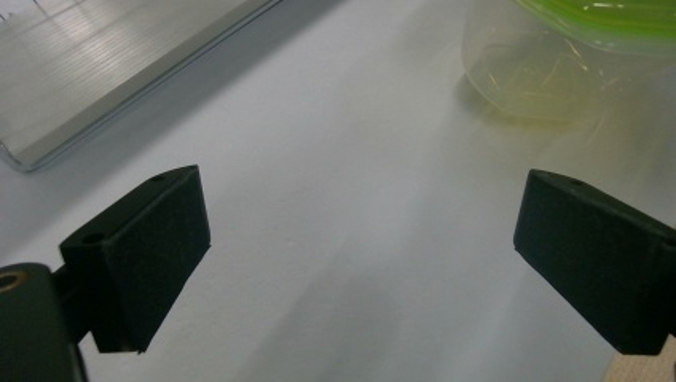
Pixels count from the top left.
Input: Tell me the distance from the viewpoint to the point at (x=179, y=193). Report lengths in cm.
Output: 8.3
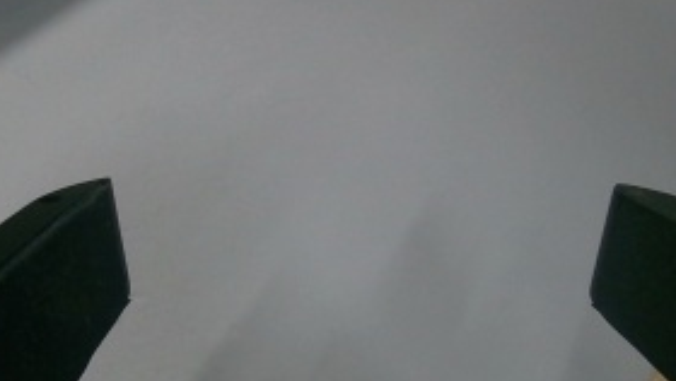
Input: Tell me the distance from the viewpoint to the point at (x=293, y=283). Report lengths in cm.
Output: 14.4
